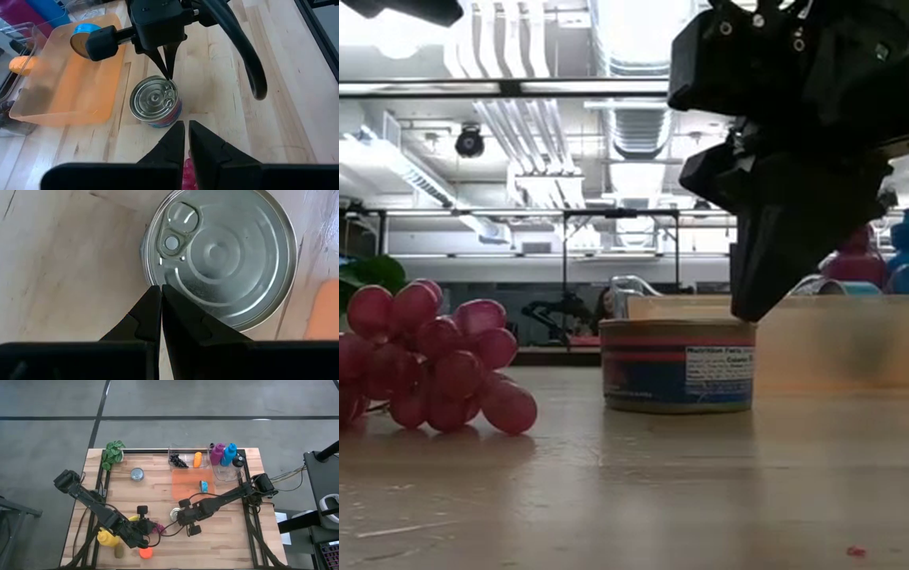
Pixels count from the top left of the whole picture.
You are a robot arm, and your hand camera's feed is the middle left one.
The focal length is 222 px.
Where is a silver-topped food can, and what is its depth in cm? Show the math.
Location: (226, 262)
Edge pixels: (157, 209), (293, 281)
Span in the image = sqrt((293 - 157)**2 + (281 - 209)**2) = 154 px
True span ~ 8.3 cm
Distance from the camera = focal length * true span / span in the image = 222 * 8.3 / 154 = 12.0 cm
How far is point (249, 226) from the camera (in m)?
0.120
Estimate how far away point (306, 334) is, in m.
0.170
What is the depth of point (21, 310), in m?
0.142
